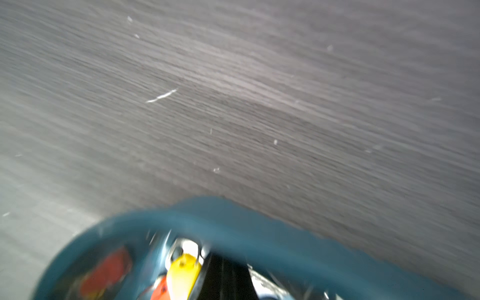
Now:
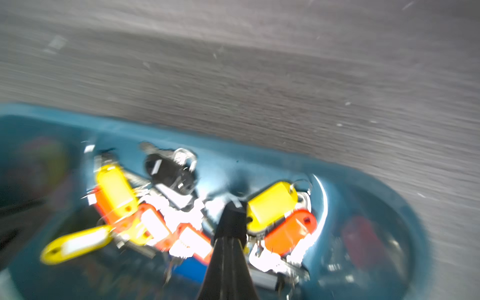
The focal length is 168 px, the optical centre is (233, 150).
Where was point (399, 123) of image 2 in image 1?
out of view
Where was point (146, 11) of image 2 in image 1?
[291, 81]
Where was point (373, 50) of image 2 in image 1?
out of view
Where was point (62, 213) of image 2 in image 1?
moved
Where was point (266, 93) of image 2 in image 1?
[430, 205]
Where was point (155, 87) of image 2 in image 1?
[276, 165]
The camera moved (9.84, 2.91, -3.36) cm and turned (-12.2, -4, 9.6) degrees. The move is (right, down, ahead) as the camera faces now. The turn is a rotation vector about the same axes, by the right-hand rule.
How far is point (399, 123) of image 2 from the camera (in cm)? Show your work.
Match in image 1: out of view, so can't triangulate
Depth ≈ 11.5 cm
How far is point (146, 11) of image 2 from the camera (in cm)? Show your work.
Match in image 1: (291, 81)
Lens distortion: small, but non-square pixels can throw off triangulation
Depth ≈ 12.5 cm
